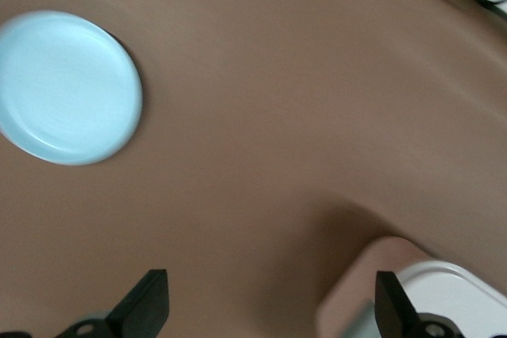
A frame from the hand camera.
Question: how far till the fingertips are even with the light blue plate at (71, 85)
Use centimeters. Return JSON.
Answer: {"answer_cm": 29.6}

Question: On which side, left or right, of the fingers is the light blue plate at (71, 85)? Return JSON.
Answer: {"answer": "left"}

